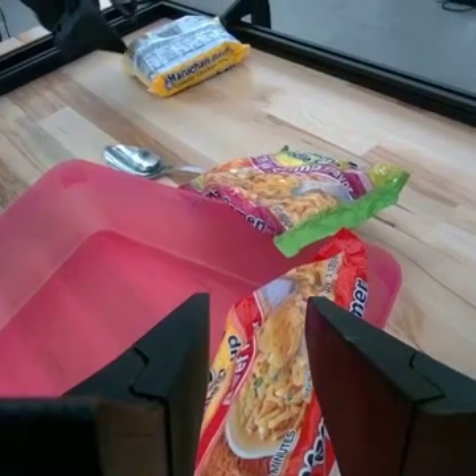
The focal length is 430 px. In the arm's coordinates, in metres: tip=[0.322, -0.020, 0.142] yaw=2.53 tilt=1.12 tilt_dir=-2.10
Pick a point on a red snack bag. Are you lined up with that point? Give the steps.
Red snack bag: at (286, 364)
Where the gripper would land, going straight down: (278, 412)
Gap right in the image ≈ 0.004 m
Gap up in the image ≈ 0.021 m
Image right, in the arm's axes = (cos(yaw), sin(yaw)) = (cos(2.53), sin(2.53)) = (-0.819, 0.574)
Image up, in the arm's axes = (-sin(yaw), cos(yaw)) = (-0.574, -0.819)
Move = gap right × image right + gap up × image up = 0.004 × (-0.819, 0.574) + 0.021 × (-0.574, -0.819) = (-0.015, -0.015) m
Goal = tip + move = (0.322, -0.020) + (-0.015, -0.015) = (0.307, -0.035) m
Length of the move = √((-0.015)² + (-0.015)²) = 0.021 m
Lined up (within 0.02 m)? 0.021 ≥ 0.02, so no
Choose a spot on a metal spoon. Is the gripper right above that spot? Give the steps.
Metal spoon: at (138, 161)
Where the gripper would land, going straight down: (278, 412)
Gap right in the image ≈ -0.111 m
Gap up in the image ≈ 0.261 m
Image right, in the arm's axes = (cos(yaw), sin(yaw)) = (cos(2.53), sin(2.53)) = (-0.819, 0.574)
Image up, in the arm's axes = (-sin(yaw), cos(yaw)) = (-0.574, -0.819)
Move = gap right × image right + gap up × image up = -0.111 × (-0.819, 0.574) + 0.261 × (-0.574, -0.819) = (-0.059, -0.277) m
Goal = tip + move = (0.322, -0.020) + (-0.059, -0.277) = (0.263, -0.297) m
Length of the move = √((-0.059)² + (-0.277)²) = 0.283 m
Lined up (within 0.02 m)? 0.283 ≥ 0.02, so no
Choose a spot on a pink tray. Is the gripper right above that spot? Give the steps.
Pink tray: at (48, 317)
Where the gripper would land, going straight down: (278, 412)
Gap right in the image ≈ -0.165 m
Gap up in the image ≈ 0.112 m
Image right, in the arm's axes = (cos(yaw), sin(yaw)) = (cos(2.53), sin(2.53)) = (-0.819, 0.574)
Image up, in the arm's axes = (-sin(yaw), cos(yaw)) = (-0.574, -0.819)
Move = gap right × image right + gap up × image up = -0.165 × (-0.819, 0.574) + 0.112 × (-0.574, -0.819) = (0.071, -0.186) m
Goal = tip + move = (0.322, -0.020) + (0.071, -0.186) = (0.393, -0.206) m
Length of the move = √(0.071² + (-0.186)²) = 0.199 m
Lined up (within 0.02 m)? 0.199 ≥ 0.02, so no
